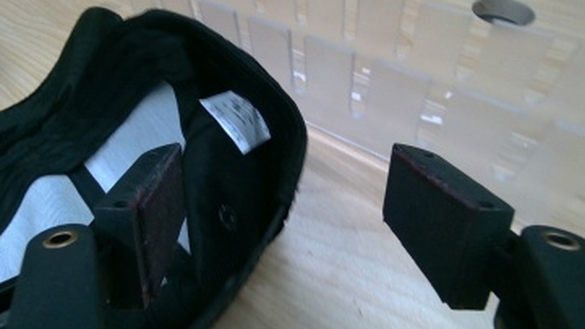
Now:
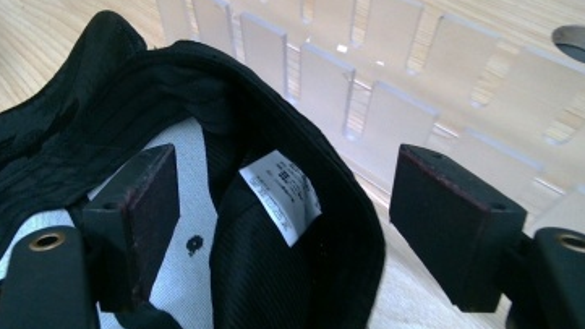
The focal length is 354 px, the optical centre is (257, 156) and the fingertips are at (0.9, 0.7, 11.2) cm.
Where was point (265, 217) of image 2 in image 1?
[222, 132]
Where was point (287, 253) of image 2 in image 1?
[242, 157]
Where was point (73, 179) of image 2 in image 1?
[71, 150]
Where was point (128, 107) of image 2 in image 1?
[113, 80]
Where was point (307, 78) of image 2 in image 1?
[256, 45]
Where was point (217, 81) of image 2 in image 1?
[179, 37]
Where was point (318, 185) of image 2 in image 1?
[267, 117]
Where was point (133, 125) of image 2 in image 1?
[119, 95]
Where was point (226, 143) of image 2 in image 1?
[190, 89]
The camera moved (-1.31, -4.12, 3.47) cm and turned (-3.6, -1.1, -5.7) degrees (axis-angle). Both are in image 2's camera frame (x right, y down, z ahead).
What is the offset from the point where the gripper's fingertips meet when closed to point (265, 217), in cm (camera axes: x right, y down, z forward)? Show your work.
In image 1: (222, 132)
Lens distortion: small
Without the rotation = (222, 132) rotated by (3.6, 1.1, 5.7) degrees = (232, 107)
Disparity in y = 107 − 217 = -110 px
Pixels from centre = 107 − 156 = -49 px
Depth = (focal length × move down − pixels from centre × move ahead) ÷ disparity = (354 × (-4.12) − (-49) × 3.47) ÷ (-110) = (-1458.48 − (-170.03)) ÷ (-110) = -1288.45 ÷ (-110) = 11.7 cm
Right of the camera = (x − centre x) × depth ÷ focal length = (265 − 257) × 11.7 ÷ 354 = 0.3 cm
Down from the camera = (y − centre y) × depth ÷ focal length = (217 − 156) × 11.7 ÷ 354 = 2.0 cm
From the fingertips = (right, down, depth) − fingertips = (0.3, 2.0, 11.7) − (0.9, 0.7, 11.2) = (-0.6, 1.3, 0.5) cm
Between the fingers? maybe
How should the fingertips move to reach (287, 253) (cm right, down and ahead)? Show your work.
In image 1: (242, 157)
Lens distortion: small
Without the rotation = (242, 157) rotated by (3.6, 1.1, 5.7) degrees = (250, 134)
Disparity in y = 134 − 253 = -119 px
Pixels from centre = 134 − 156 = -22 px
Depth = (focal length × move down − pixels from centre × move ahead) ÷ disparity = (354 × (-4.12) − (-22) × 3.47) ÷ (-119) = (-1458.48 − (-76.34)) ÷ (-119) = -1382.14 ÷ (-119) = 11.6 cm
Right of the camera = (x − centre x) × depth ÷ focal length = (287 − 257) × 11.6 ÷ 354 = 1.0 cm
Down from the camera = (y − centre y) × depth ÷ focal length = (253 − 156) × 11.6 ÷ 354 = 3.2 cm
From the fingertips = (right, down, depth) − fingertips = (1.0, 3.2, 11.6) − (0.9, 0.7, 11.2) = (0.1, 2.5, 0.4) cm
Between the fingers? no
